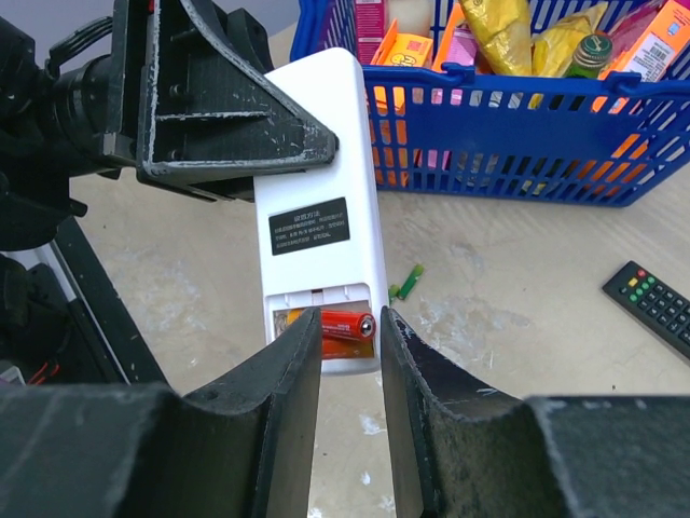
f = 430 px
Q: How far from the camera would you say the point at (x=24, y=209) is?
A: 245 millimetres
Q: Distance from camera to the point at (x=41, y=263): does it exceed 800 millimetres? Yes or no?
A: No
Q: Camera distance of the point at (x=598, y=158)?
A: 404 millimetres
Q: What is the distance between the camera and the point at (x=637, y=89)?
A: 304 millimetres
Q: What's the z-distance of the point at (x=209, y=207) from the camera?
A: 537 millimetres
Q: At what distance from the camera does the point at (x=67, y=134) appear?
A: 222 millimetres
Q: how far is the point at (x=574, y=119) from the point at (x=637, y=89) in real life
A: 57 millimetres
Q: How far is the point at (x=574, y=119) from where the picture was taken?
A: 357 millimetres
